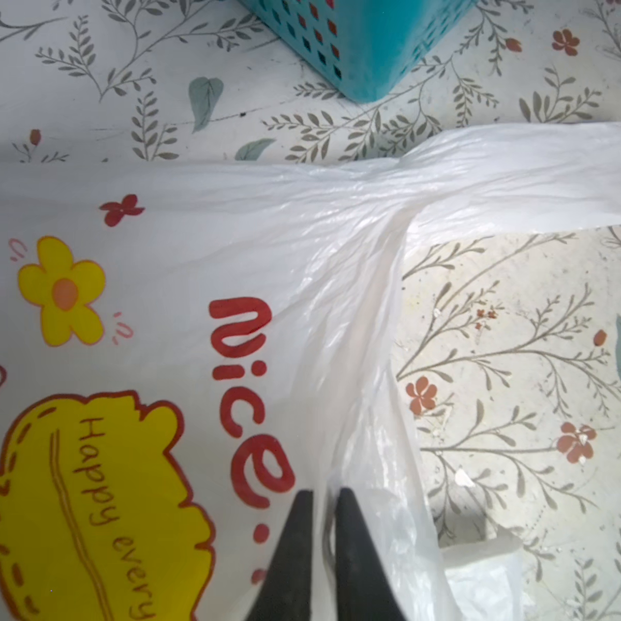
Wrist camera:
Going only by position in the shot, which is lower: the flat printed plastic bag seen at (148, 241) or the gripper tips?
The gripper tips

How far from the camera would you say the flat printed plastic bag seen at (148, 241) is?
About 166mm

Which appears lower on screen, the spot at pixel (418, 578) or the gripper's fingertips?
The spot at pixel (418, 578)

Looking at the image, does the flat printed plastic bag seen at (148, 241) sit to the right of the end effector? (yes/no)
No

